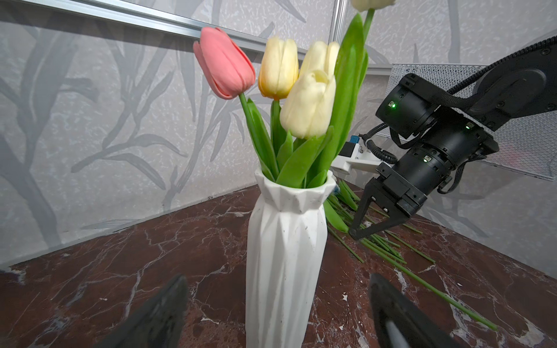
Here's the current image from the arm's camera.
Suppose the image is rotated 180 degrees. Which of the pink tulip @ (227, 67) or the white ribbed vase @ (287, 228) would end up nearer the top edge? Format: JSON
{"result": "the white ribbed vase"}
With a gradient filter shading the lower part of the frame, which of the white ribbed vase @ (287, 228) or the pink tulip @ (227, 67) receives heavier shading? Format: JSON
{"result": "the white ribbed vase"}
